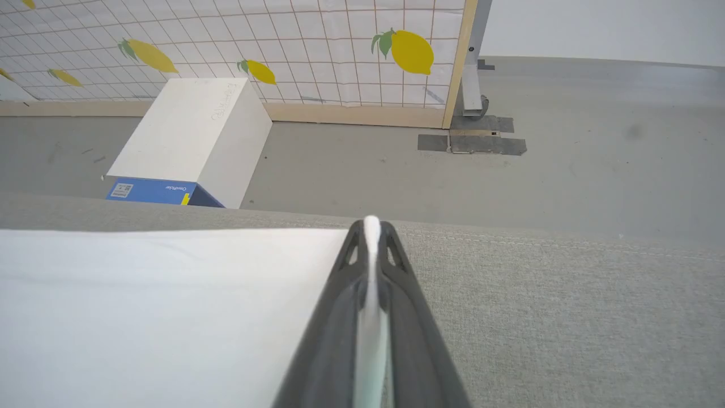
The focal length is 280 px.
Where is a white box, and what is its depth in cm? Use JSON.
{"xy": [193, 141], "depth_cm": 56.8}
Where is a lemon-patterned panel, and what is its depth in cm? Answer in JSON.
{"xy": [282, 45], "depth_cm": 55.4}
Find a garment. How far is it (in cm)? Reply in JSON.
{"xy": [159, 306], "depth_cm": 18.1}
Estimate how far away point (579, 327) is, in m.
0.163
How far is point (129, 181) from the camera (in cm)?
55.0
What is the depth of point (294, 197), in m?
0.647
